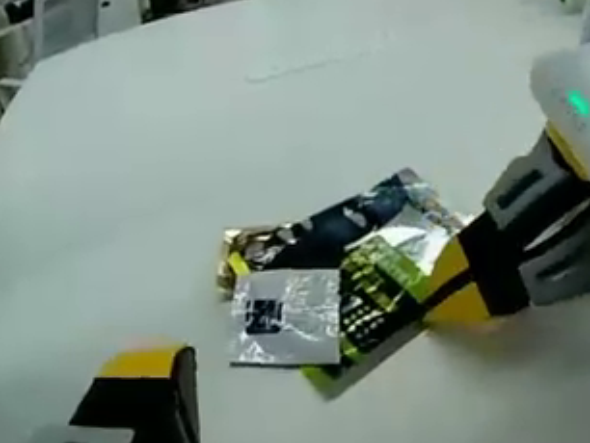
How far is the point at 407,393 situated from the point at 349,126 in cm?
27.8

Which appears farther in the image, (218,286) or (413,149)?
(413,149)

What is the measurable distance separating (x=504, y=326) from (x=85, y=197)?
374 mm

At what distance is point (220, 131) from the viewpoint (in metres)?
0.43

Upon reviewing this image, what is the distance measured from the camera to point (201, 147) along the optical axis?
1.345 feet

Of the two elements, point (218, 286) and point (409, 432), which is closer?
point (409, 432)

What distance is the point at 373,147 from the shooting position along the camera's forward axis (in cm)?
36.8

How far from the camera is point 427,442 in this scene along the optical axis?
0.17 meters

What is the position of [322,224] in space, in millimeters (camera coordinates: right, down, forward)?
(20, 2, 291)

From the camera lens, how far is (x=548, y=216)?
16.9cm

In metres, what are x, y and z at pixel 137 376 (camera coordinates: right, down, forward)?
(-0.044, 0.041, 0.097)

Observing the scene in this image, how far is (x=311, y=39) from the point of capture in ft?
2.10

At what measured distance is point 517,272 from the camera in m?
0.17

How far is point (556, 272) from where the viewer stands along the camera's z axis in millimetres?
152

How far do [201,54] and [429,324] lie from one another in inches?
23.04

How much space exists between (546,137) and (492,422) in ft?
0.48

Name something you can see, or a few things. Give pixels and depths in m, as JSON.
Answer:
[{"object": "white round table", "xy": [145, 137], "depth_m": 0.444}, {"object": "small silver sachet", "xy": [282, 314], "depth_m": 0.238}, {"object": "green packet", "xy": [373, 286], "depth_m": 0.245}, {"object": "dark packet", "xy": [346, 224], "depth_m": 0.288}]

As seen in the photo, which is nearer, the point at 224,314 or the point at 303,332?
the point at 303,332
